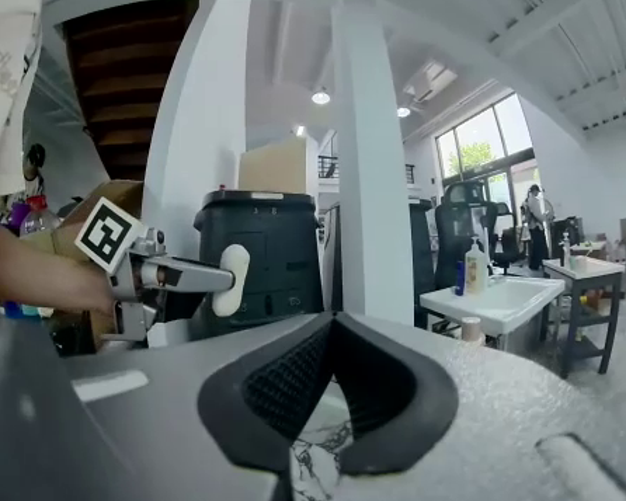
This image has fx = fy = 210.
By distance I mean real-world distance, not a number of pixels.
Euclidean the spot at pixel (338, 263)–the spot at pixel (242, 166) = 1.78 metres.
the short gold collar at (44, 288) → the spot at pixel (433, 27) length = Not in this picture.
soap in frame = Yes.
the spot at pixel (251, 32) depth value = 3.10 metres.
